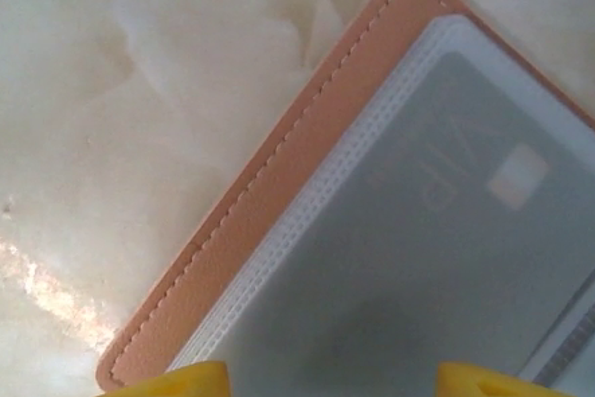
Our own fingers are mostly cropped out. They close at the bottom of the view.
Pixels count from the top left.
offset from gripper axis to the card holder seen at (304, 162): 0.6 cm to the left, 3.1 cm up
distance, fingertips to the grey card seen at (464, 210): 4.0 cm
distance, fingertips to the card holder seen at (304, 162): 4.3 cm
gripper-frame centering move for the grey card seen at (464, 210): 2.5 cm to the right, 2.5 cm up
